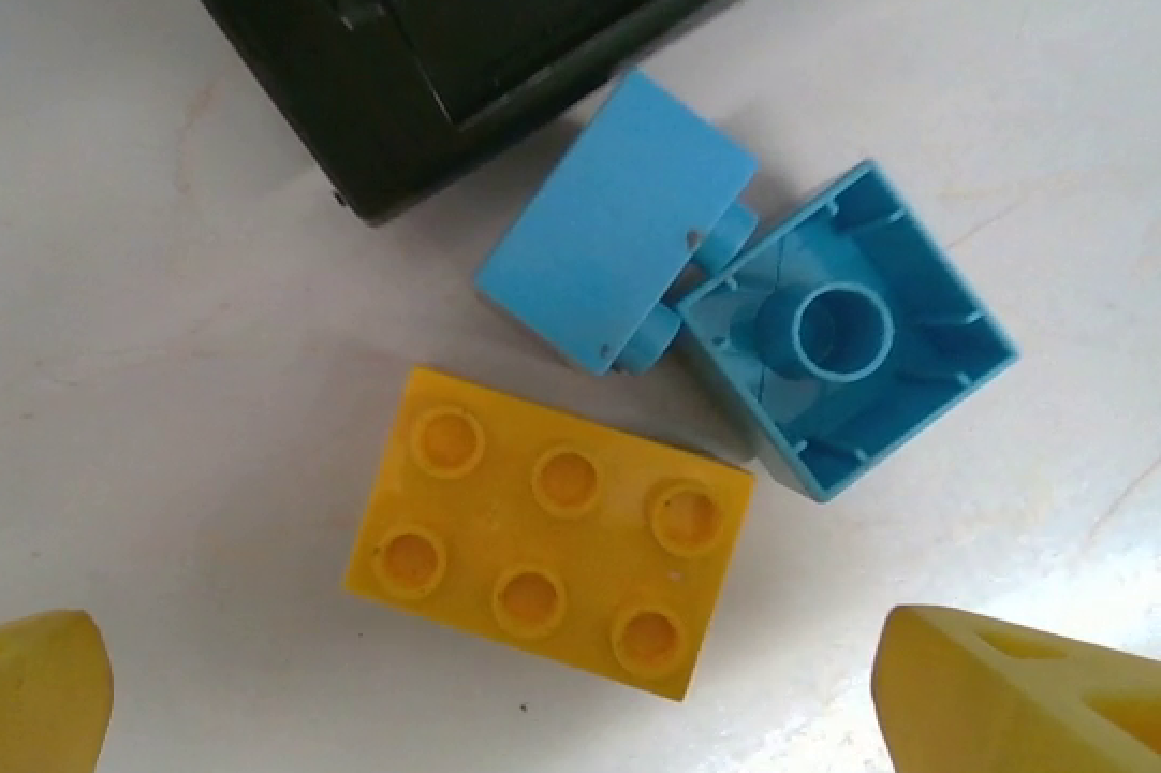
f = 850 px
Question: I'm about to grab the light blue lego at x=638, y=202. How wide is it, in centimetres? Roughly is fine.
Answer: 2cm.

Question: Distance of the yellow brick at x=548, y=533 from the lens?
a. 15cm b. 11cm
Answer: b

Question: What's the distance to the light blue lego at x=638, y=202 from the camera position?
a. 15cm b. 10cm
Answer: b

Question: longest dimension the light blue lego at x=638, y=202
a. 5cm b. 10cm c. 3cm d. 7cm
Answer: c

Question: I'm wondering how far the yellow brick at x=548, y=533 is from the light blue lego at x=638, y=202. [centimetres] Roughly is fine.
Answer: 4cm.

